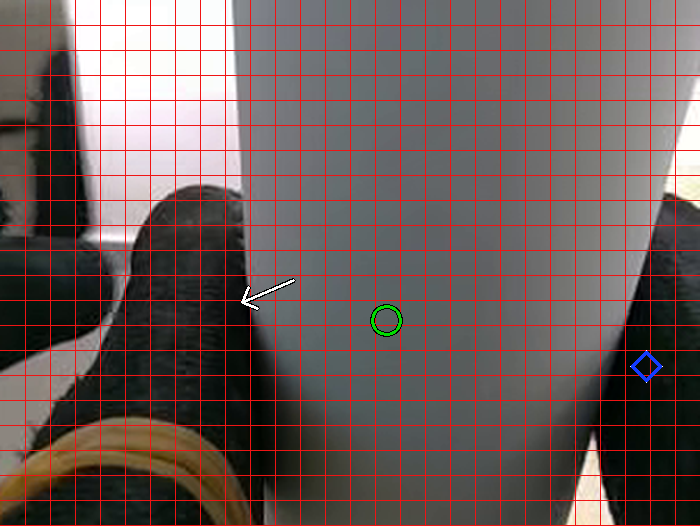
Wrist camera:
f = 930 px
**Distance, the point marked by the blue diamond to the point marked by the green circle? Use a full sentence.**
The 3D distance between the point marked by the blue diamond and the point marked by the green circle comes to 23 mm.

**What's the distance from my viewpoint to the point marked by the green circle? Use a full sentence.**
The point marked by the green circle sits 66 mm from the camera.

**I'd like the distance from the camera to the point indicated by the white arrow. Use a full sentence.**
The estimated depth of the point indicated by the white arrow from the camera is 80 mm.

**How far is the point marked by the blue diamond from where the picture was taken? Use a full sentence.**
Looking through the camera, the point marked by the blue diamond is about 74 mm away.

